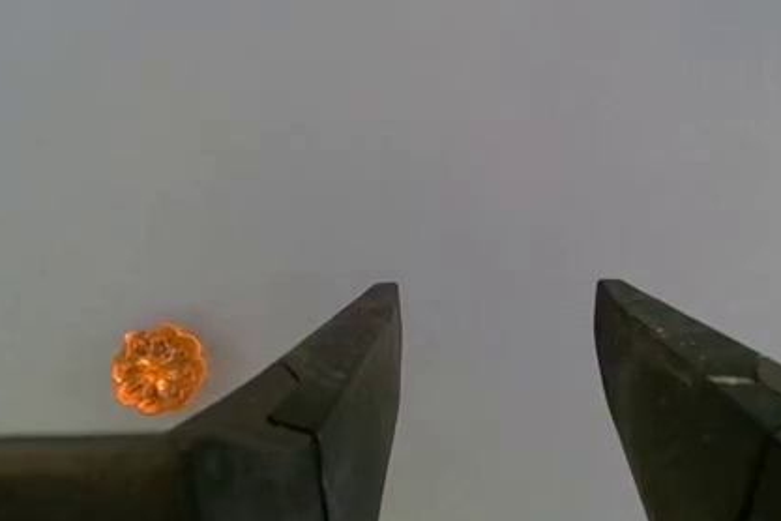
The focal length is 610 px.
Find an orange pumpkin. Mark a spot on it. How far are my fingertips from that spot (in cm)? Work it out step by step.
Where the fingertips would meet: pixel (497, 319), depth ≈ 10.9 cm
Orange pumpkin: pixel (158, 370), depth ≈ 15.9 cm
Forward = object depth - fingertip depth = 15.9 - 10.9 = 5.0 cm
Right of the fingertips ≈ -8.5 cm
Down from the fingertips ≈ 2.2 cm
Straight-line distance = sqrt(forward^2 + right^2 + down^2) = sqrt(5.0^2 + (-8.5)^2 + 2.2^2) = 10.1 cm
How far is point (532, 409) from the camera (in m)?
0.180
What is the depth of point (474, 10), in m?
0.175
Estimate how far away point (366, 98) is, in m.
0.172
